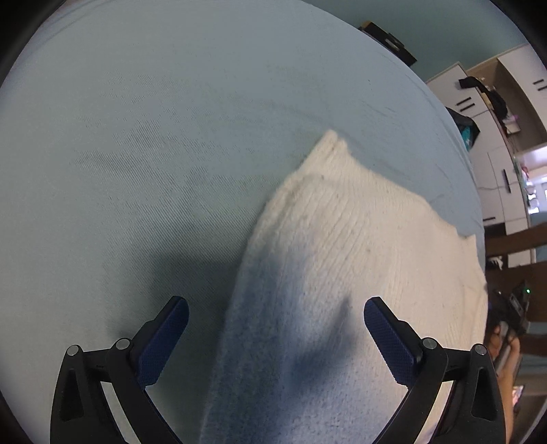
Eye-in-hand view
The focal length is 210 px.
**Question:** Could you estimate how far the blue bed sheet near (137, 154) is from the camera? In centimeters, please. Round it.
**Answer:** It's 12 centimeters away.

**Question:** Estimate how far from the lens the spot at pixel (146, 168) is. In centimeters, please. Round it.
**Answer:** Approximately 12 centimeters.

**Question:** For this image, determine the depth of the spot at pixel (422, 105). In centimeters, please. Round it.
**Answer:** Around 35 centimeters.

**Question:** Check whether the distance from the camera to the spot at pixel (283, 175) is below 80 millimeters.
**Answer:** No.

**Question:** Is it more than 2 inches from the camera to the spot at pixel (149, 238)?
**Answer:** Yes.

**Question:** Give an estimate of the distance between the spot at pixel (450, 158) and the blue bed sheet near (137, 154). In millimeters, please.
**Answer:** The distance is about 606 millimeters.

